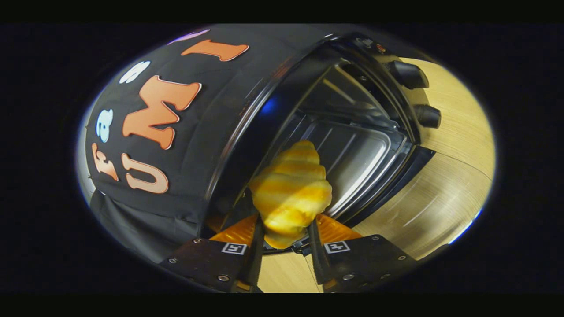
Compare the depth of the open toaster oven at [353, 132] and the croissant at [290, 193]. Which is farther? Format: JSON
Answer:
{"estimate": "open toaster oven"}
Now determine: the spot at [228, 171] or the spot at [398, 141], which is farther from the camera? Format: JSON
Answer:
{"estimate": "spot at [398, 141]"}
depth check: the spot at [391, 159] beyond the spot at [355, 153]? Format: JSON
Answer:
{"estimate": false}
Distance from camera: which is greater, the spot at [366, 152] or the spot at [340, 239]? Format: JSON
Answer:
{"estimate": "spot at [366, 152]"}
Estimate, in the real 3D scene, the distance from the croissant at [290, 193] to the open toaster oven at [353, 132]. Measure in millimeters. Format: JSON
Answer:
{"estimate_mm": 113}
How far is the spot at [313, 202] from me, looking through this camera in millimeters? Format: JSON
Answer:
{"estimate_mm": 109}
